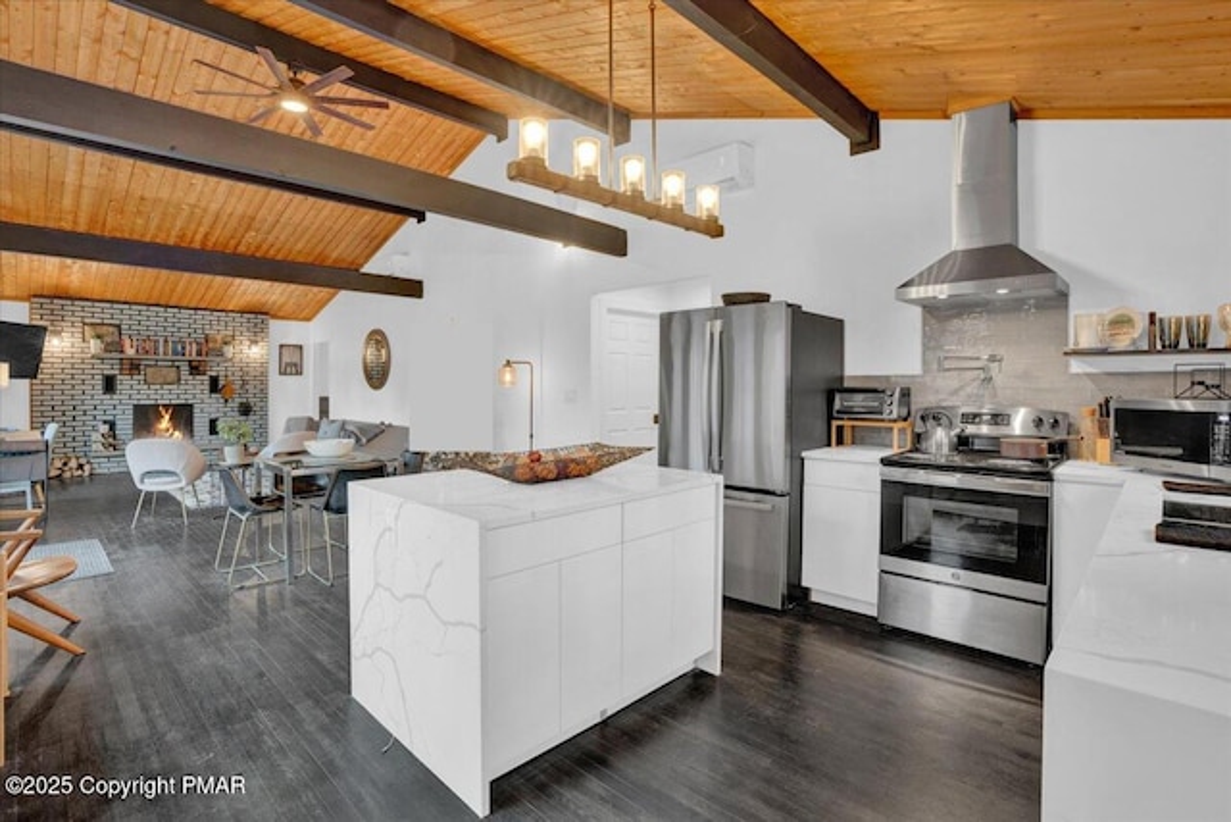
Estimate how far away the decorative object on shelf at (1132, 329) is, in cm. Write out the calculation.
Edge pixels: (1100, 329), (1156, 329)
Physical span: about 28.6 cm
Span in the image = 1156 - 1100 = 56 px
Focal length: about 630 px
Distance from the camera = focal length * physical span / span in the image = 630 * 28.6 / 56 = 321.8 cm
